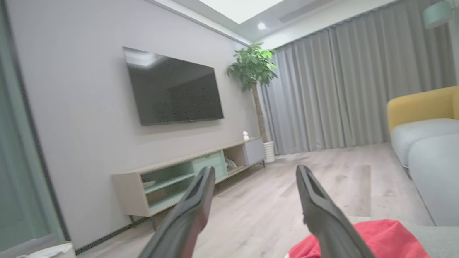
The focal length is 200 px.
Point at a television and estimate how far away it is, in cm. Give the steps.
Location: (175, 89)
Opposite edges: (171, 57), (177, 122)
Apparent size = √((177 − 171)² + (122 − 57)²) = 65 px
Physical size ≈ 73.9 cm
Distance from the camera = focal length × physical size ÷ apparent size = 200 × 73.9 ÷ 65 = 227.4 cm
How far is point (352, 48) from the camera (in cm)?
330.7
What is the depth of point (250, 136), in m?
3.643
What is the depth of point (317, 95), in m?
3.740
